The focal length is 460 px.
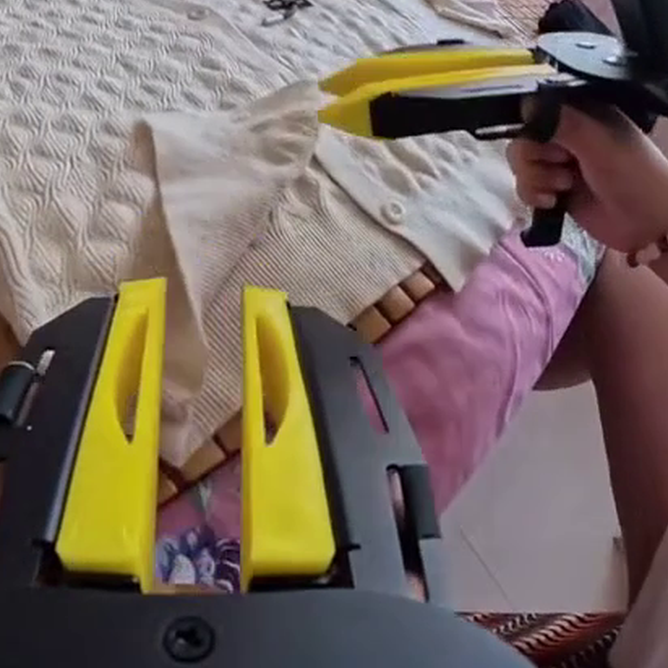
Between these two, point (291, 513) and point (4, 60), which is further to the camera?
point (4, 60)

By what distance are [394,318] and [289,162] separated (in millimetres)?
116

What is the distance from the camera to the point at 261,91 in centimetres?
30.1

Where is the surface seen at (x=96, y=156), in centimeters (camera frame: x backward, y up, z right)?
(-22.4, 10.2, -13.3)

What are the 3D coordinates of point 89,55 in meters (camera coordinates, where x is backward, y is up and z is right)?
(-0.258, 0.203, -0.168)

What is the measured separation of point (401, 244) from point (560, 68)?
14.4 centimetres

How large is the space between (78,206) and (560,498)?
1221 mm

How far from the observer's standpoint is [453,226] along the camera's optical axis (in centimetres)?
32.8

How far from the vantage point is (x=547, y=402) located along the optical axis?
1.18 metres

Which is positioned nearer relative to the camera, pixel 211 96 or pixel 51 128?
pixel 51 128

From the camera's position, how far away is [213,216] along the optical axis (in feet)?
0.78

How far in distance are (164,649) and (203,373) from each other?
0.17 metres

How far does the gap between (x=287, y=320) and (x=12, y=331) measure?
0.16 meters

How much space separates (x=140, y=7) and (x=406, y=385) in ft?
1.24

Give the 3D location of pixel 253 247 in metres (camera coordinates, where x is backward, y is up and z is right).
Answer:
(-0.245, 0.047, -0.043)

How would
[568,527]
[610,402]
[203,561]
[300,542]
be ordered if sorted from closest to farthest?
[300,542] → [203,561] → [610,402] → [568,527]

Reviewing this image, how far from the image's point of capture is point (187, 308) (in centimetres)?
21.4

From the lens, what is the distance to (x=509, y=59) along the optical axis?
200 millimetres

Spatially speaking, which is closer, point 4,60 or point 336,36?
point 4,60

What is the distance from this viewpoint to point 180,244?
0.22 meters

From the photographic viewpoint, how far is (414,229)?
30.7 centimetres

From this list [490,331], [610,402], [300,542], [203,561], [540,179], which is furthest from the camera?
[610,402]

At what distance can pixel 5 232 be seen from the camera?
0.575 ft
